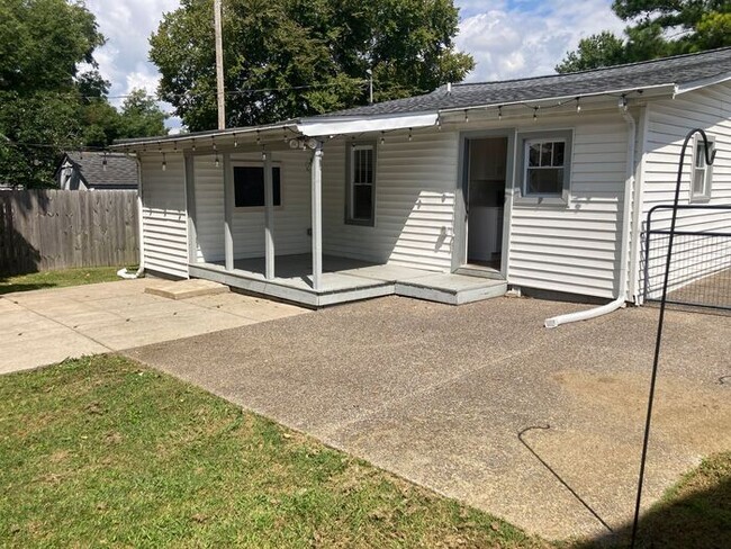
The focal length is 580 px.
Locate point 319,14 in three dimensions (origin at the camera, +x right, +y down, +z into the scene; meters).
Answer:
(-2.04, -11.65, 26.08)

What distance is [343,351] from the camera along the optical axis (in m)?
5.97

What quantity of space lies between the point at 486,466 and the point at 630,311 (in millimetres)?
4682

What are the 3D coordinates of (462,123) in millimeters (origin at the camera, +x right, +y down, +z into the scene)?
(1459, -2269, 8742)

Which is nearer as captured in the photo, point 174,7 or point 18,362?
point 18,362

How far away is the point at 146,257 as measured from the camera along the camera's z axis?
11773 mm

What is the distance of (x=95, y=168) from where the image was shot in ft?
79.7

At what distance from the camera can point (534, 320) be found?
7.11 metres

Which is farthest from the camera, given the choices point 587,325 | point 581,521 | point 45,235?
point 45,235

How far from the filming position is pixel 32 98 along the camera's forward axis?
21.3 metres

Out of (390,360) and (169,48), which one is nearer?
(390,360)

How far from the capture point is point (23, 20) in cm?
2222

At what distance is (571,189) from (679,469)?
503cm

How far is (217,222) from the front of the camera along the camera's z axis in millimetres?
10484

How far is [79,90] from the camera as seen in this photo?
41.8 metres

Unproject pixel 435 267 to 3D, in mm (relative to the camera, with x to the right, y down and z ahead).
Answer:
(1137, -118, 9422)

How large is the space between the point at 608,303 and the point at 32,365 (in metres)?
6.67

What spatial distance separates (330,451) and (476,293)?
4950mm

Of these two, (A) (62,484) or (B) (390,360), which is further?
(B) (390,360)

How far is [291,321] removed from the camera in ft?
24.2

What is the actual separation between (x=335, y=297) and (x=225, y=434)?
4119mm

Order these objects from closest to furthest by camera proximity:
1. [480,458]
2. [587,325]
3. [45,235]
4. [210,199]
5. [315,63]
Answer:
[480,458]
[587,325]
[210,199]
[45,235]
[315,63]

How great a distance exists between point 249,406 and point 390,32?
27.1 meters
